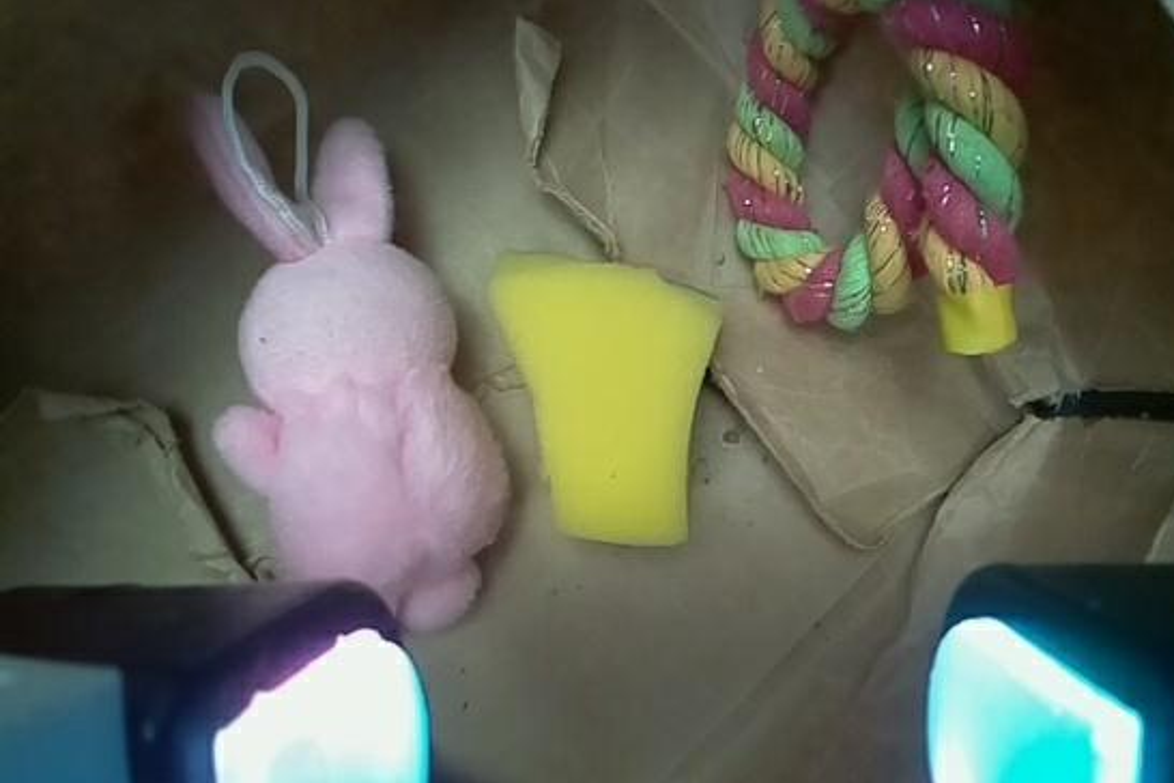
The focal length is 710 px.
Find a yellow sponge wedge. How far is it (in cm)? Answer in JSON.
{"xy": [609, 340], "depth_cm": 13.7}
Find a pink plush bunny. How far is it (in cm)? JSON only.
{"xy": [375, 463], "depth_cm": 12.2}
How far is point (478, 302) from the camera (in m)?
0.163
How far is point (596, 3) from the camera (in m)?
0.180
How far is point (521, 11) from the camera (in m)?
0.177
